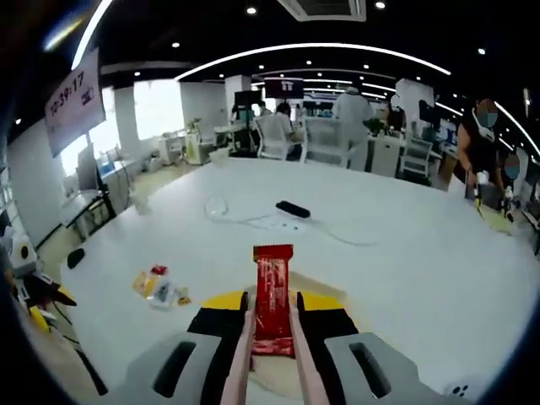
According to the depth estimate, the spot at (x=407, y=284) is 28 centimetres from the camera.
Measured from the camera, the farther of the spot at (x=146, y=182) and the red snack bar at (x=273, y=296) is the spot at (x=146, y=182).
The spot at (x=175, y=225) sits 50 centimetres from the camera.
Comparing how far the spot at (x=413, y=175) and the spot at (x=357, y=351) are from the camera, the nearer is the spot at (x=357, y=351).
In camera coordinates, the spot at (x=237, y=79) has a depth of 496 centimetres.
